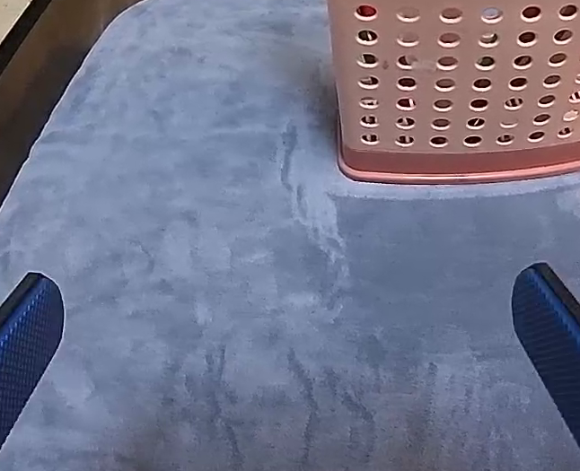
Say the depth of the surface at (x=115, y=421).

About 10 in from the camera.

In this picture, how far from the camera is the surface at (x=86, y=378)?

I'd say 11 in.

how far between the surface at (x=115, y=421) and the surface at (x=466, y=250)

approx 8 in

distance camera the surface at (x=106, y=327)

Around 11 in.

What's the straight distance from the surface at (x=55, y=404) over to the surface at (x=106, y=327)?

Estimated: 2 in.

